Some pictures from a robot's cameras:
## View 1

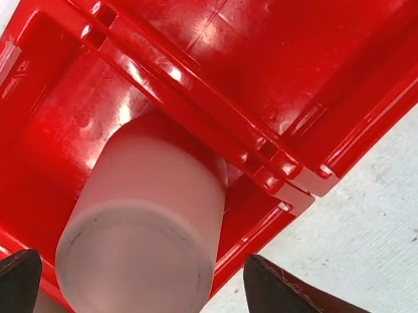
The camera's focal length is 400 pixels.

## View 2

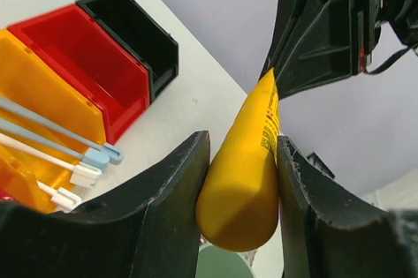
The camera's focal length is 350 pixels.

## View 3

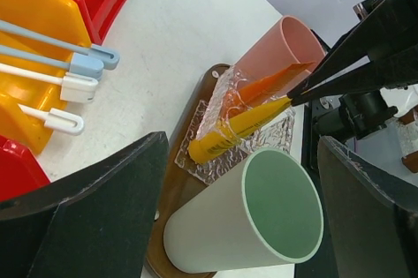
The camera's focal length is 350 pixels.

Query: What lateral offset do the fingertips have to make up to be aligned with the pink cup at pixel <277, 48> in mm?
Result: Right 29 mm.
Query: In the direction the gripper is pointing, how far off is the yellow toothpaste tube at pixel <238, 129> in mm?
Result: 108 mm.
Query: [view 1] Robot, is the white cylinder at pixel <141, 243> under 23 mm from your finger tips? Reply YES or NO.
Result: YES.
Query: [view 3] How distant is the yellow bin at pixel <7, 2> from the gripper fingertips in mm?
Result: 273 mm.
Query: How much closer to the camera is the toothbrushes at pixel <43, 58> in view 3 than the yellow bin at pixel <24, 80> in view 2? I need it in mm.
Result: 106 mm.
